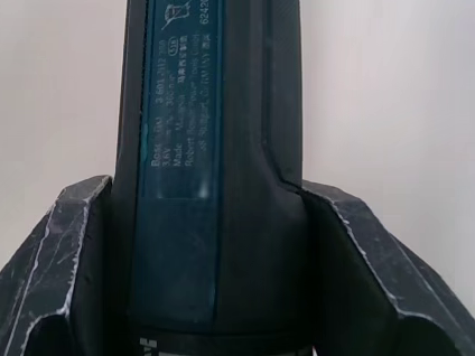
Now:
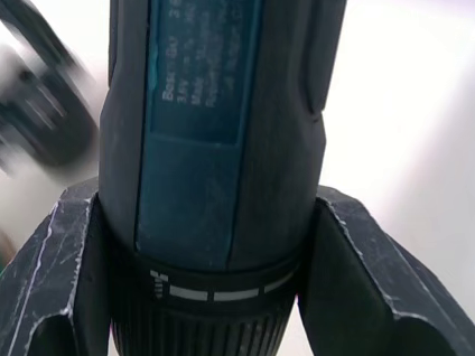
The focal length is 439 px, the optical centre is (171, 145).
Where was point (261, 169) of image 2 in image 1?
on the gripper
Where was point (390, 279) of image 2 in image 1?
on the gripper
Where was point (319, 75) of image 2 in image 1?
on the gripper
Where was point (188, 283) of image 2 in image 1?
on the gripper
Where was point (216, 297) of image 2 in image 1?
on the gripper
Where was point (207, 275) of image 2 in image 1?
on the gripper
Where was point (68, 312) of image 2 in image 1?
on the gripper
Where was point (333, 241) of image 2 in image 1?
on the gripper
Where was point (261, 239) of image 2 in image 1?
on the gripper
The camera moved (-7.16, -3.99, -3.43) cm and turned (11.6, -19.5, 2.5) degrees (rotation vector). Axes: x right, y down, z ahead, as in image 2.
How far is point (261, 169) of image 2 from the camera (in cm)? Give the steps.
Same point in image 1: it moves with the camera, so can't triangulate
Depth by eye: about 6.2 cm
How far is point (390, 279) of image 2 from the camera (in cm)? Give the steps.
Same point in image 1: it moves with the camera, so can't triangulate
Depth by eye: about 6.1 cm
